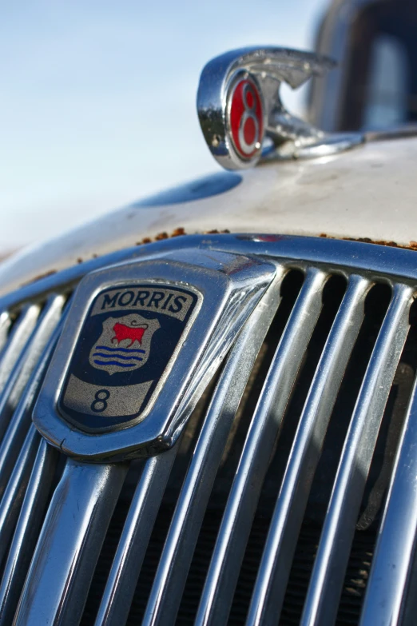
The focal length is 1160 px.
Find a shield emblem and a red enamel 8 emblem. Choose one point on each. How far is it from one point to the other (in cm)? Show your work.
Shield emblem: at (123, 344), depth: about 49.8 cm
Red enamel 8 emblem: at (246, 118), depth: about 57.7 cm
Difference in the image plane: about 12.3 cm
Depth difference = 57.7 - 49.8 = 7.9 cm
Straight-line distance = sqrt(difference in the image plane^2 + depth difference^2) = sqrt(12.3^2 + 7.9^2) = 14.6 cm
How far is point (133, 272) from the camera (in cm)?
52.6
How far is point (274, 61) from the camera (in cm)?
59.7
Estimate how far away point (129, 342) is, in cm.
49.6
